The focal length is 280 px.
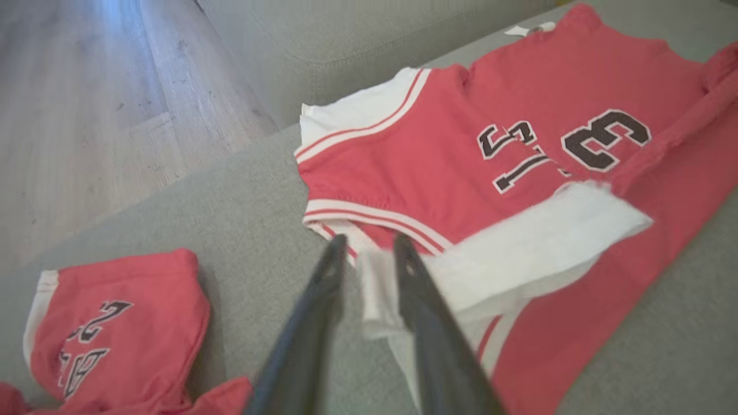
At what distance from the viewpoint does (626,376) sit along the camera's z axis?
148mm

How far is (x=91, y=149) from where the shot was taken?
0.830 meters

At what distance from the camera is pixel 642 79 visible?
260mm

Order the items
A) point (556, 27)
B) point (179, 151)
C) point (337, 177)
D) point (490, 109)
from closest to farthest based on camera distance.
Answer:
point (337, 177)
point (490, 109)
point (556, 27)
point (179, 151)

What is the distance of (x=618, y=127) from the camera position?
0.226 meters

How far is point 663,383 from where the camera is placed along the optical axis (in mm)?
145

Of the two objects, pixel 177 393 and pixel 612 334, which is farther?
pixel 612 334

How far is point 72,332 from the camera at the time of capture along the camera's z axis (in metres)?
0.178

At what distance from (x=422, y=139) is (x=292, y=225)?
5.05 inches

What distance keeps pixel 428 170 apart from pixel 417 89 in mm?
98

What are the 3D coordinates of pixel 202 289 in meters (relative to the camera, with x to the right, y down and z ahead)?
(-0.115, 0.048, 0.193)

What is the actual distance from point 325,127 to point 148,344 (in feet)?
0.695

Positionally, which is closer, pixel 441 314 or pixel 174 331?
pixel 441 314

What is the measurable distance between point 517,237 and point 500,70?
0.243m

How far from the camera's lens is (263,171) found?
9.96 inches

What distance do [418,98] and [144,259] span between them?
0.856ft

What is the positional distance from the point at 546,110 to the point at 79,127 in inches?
51.65

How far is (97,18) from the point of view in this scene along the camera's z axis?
1.308 metres

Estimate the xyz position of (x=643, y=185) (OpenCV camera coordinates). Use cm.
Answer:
(19.8, -2.5, 19.6)

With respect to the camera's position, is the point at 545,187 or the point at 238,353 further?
the point at 545,187

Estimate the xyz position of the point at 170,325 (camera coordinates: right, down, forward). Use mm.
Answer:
(-118, 63, 164)

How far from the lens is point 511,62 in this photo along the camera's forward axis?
0.954 ft

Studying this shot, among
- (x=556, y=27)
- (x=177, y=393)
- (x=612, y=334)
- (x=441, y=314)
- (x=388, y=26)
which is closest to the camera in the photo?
(x=441, y=314)
